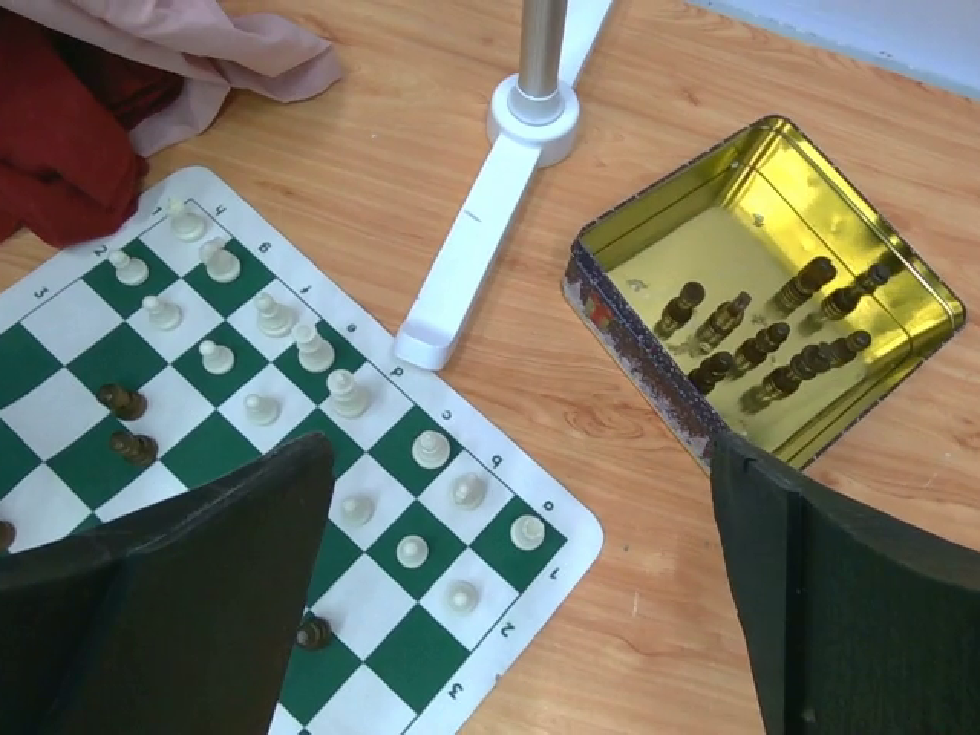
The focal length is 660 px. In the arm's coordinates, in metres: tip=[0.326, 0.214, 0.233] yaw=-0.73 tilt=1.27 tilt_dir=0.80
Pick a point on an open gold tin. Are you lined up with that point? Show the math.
Open gold tin: pixel (907, 276)
Spot straight below the gripper: (483, 558)
Offset right in the picture ≈ 0.243 m
Offset up in the picture ≈ 0.159 m
Picture right, in the arm's axes = (cos(yaw), sin(yaw)) = (cos(-0.73), sin(-0.73)) = (0.745, -0.667)
Picture up, in the arm's axes = (-sin(yaw), cos(yaw)) = (0.667, 0.745)
Move = offset right · picture right + offset up · picture up = 0.243 · (0.745, -0.667) + 0.159 · (0.667, 0.745) = (0.287, -0.044) m
Goal = tip + move = (0.326, 0.214) + (0.287, -0.044) = (0.613, 0.170) m
Length of the move = √(0.287² + (-0.044)²) = 0.290 m
Lined up (within 0.02 m)? 0.290 ≥ 0.02, so no
